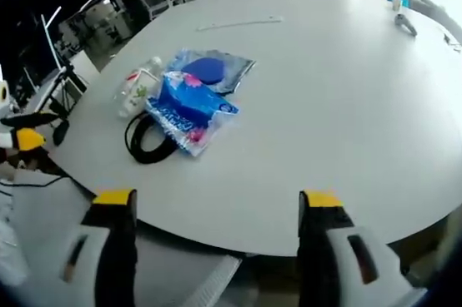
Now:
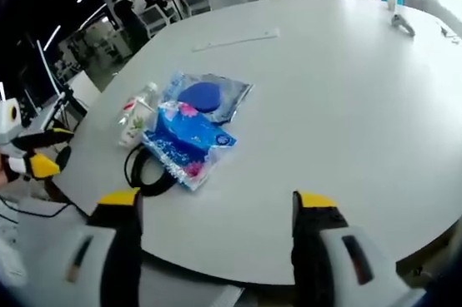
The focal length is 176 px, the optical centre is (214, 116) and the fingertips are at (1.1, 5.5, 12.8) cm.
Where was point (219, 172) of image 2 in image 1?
[221, 139]
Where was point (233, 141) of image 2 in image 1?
[236, 111]
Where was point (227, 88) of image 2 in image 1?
[230, 63]
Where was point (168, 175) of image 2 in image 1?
[169, 141]
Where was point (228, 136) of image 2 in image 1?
[230, 106]
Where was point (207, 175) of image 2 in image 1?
[209, 140]
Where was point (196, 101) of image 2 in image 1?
[200, 73]
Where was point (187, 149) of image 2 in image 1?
[190, 115]
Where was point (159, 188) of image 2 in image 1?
[160, 155]
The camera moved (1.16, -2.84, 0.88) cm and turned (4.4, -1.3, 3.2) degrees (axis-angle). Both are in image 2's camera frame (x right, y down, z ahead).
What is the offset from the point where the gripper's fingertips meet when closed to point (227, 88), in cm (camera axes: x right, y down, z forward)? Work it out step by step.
Match in image 1: (230, 63)
Lens distortion: too large to triangulate
Depth by eye ≈ 35.6 cm
Right of the camera = (x − centre x) × depth ÷ focal length = (227 − 214) × 35.6 ÷ 176 = 2.6 cm
Down from the camera = (y − centre y) × depth ÷ focal length = (88 − 116) × 35.6 ÷ 176 = -5.7 cm
From the fingertips = (right, down, depth) − fingertips = (2.6, -5.7, 35.6) − (1.1, 5.5, 12.8) = (1.5, -11.2, 22.8) cm
Between the fingers? no
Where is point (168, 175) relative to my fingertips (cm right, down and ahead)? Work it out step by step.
Match in image 1: (169, 141)
Lens distortion: too large to triangulate
Depth by eye ≈ 26.3 cm
Right of the camera ≈ -7.5 cm
Down from the camera ≈ 9.6 cm
From the fingertips = (right, down, depth) − fingertips = (-7.5, 9.6, 26.3) − (1.1, 5.5, 12.8) = (-8.6, 4.1, 13.5) cm
Between the fingers? no
